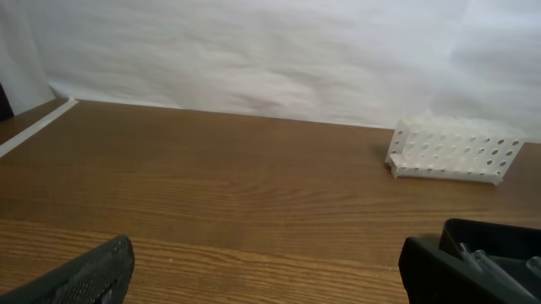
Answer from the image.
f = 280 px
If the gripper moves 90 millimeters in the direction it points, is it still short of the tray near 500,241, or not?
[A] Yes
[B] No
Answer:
A
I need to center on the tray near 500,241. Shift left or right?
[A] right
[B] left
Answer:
A
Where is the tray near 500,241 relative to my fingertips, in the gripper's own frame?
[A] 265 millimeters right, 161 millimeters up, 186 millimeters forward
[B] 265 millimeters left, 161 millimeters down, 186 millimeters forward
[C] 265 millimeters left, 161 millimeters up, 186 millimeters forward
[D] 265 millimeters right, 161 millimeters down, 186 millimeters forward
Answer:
D
